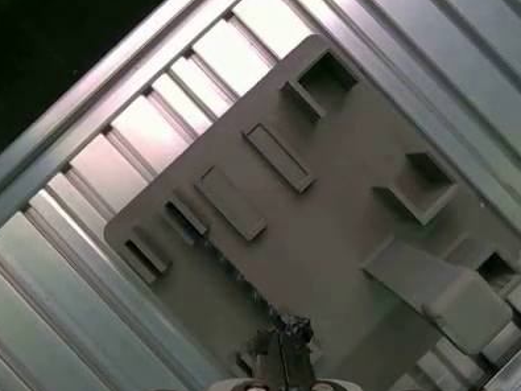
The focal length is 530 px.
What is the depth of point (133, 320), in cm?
36.5
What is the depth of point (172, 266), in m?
0.360
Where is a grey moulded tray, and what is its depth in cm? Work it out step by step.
Position in the image: (263, 226)
Endpoints: (209, 130), (418, 354)
Size in pixels = √((418 − 209)² + (354 − 130)²) = 306 px
Actual size ≈ 21.4 cm
Depth = focal length × actual size / size in pixels = 530 × 21.4 / 306 = 37.1 cm
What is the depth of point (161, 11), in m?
0.375
